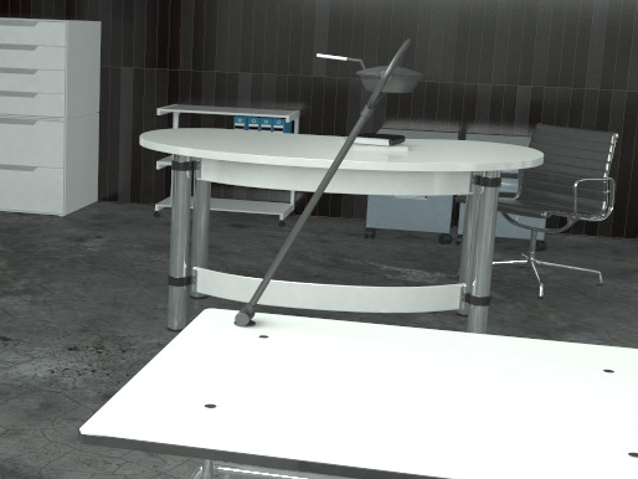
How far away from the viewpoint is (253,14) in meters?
6.72

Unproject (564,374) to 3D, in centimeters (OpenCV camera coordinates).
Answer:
(41, 22, 189)

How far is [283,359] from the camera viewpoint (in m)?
1.88

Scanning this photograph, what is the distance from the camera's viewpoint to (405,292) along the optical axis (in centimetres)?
411

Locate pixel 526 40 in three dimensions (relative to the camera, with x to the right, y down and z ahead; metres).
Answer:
(1.22, -1.17, 6.53)

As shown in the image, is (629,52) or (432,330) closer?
(432,330)

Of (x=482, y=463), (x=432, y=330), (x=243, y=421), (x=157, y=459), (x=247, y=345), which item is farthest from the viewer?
(x=157, y=459)

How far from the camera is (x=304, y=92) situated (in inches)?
267

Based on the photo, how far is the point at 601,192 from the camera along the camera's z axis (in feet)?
17.5

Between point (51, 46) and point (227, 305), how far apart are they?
96.3 inches

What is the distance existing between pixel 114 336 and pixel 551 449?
112 inches

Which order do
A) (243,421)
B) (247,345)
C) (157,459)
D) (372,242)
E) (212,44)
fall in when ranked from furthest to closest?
(212,44) > (372,242) > (157,459) > (247,345) > (243,421)

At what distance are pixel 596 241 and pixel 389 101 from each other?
1.47m

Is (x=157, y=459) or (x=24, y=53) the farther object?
(x=24, y=53)

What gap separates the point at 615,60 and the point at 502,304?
219 cm

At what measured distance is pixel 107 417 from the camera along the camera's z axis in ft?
5.14

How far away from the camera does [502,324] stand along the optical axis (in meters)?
4.66

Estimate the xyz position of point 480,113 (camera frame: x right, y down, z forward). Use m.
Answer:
(0.97, -0.76, 6.65)

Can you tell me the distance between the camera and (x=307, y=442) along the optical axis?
152cm

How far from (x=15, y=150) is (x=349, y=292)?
3170mm

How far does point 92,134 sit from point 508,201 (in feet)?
9.34

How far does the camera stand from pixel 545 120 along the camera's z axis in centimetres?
661

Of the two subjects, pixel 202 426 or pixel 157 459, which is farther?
pixel 157 459
